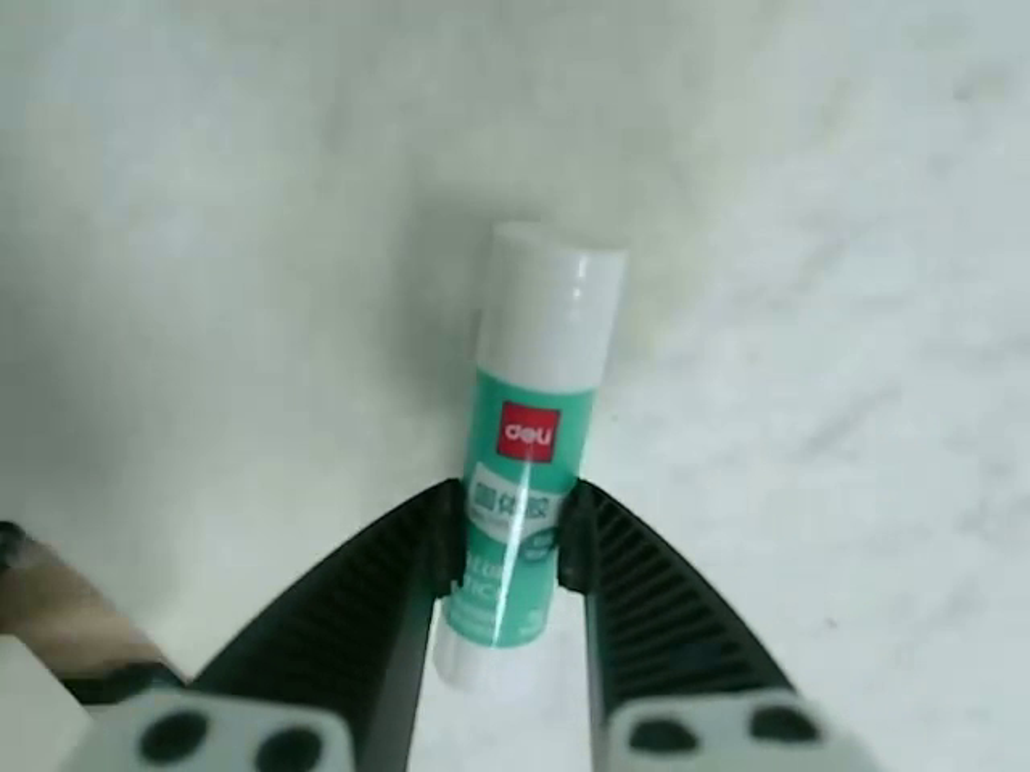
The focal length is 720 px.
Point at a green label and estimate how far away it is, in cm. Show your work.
Location: (527, 438)
Edges: (467, 505), (557, 521)
Span in the image = √((557 - 467)² + (521 - 505)²) = 91 px
Real span ≈ 1.6 cm
Depth = focal length · real span / span in the image = 720 · 1.6 / 91 = 12.7 cm
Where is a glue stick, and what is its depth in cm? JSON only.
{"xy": [552, 290], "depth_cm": 11.0}
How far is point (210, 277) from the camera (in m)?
0.146
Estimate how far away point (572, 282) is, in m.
0.110
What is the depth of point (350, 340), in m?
0.150
